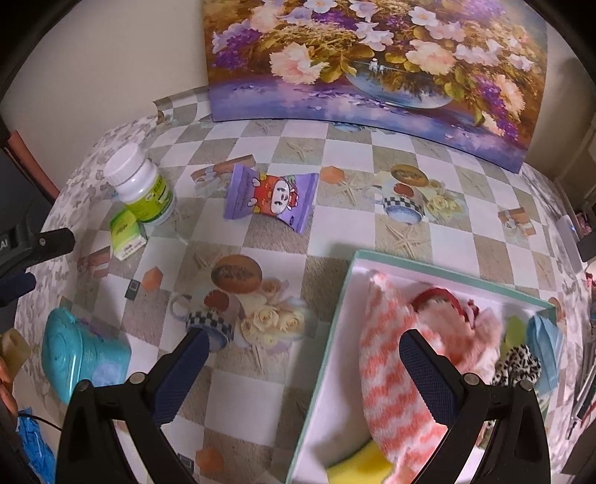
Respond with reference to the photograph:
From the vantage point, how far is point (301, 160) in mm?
273

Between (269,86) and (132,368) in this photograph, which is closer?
(132,368)

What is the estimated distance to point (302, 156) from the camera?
276 millimetres

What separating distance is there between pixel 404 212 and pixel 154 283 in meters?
0.290

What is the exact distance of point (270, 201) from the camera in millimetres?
211

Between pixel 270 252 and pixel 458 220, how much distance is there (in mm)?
226

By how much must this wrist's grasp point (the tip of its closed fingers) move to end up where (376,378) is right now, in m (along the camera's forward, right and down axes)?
(0.007, 0.050, 0.043)

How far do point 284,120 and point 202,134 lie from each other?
0.466 ft

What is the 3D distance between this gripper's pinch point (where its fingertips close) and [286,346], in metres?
0.069

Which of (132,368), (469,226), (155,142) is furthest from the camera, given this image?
(155,142)

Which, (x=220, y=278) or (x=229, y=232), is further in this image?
(x=229, y=232)

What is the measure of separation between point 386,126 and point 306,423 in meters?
0.389

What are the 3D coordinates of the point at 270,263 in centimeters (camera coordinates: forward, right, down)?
(21.8, -3.0, 0.2)

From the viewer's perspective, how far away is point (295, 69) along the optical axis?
0.250 metres

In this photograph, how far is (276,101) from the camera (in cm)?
29.5

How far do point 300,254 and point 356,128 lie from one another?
0.230 meters

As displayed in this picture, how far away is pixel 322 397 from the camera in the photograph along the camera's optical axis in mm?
165

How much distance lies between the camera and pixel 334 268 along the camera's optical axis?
213 millimetres

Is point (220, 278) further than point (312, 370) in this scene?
Yes

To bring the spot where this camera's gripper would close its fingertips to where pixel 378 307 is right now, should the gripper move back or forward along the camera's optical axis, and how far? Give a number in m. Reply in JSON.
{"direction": "forward", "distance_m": 0.034}

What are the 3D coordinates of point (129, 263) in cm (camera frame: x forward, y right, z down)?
(22.6, -21.5, 0.1)

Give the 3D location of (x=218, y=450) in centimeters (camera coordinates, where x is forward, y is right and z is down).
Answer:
(14.5, -7.6, 17.2)

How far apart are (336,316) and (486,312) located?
0.488 feet

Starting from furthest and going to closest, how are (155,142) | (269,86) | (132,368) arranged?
(155,142), (269,86), (132,368)

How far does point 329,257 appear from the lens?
21.8 cm

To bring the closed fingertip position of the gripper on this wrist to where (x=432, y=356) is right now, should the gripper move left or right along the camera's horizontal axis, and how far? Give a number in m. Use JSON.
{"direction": "right", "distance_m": 0.052}

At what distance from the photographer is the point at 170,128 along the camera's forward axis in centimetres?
34.8
